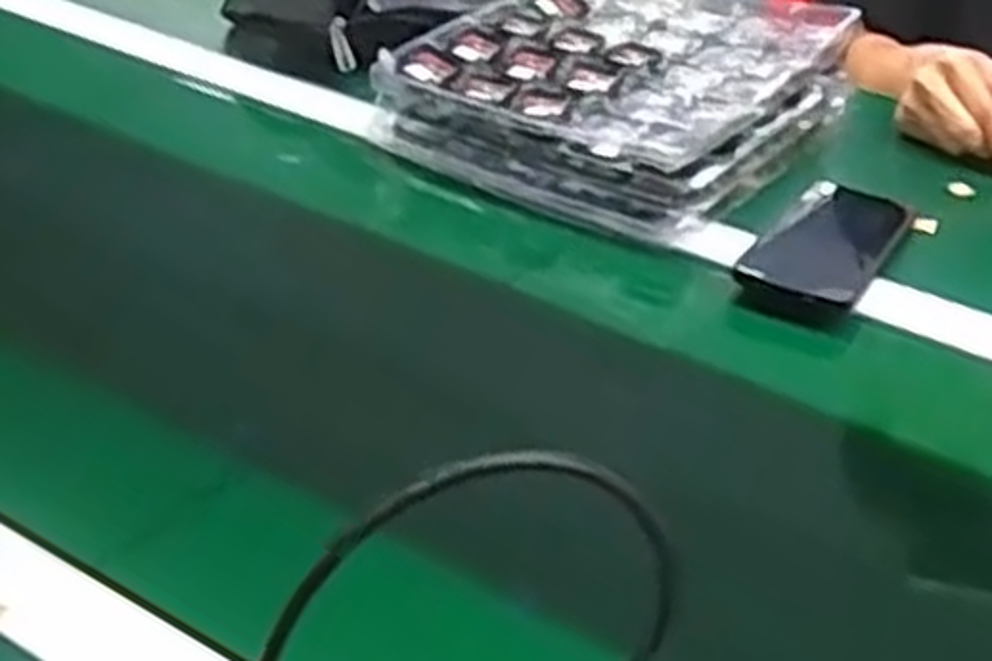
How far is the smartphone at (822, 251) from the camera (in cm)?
87.6
